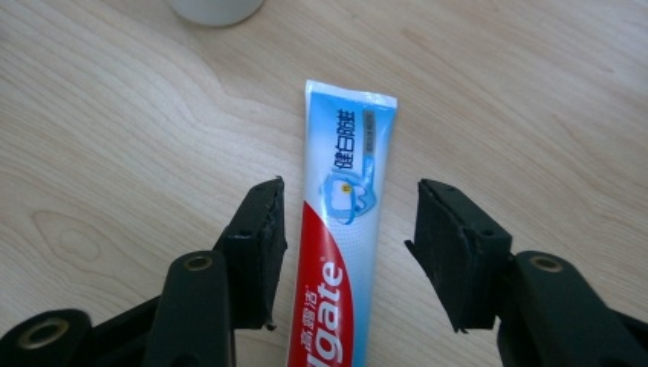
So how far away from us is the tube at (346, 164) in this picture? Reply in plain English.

That's 18.0cm.

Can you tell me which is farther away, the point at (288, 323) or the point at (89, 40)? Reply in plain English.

The farther one is the point at (89, 40).

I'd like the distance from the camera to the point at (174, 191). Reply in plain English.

Around 19.1cm.

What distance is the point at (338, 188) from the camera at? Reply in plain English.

17.4cm.

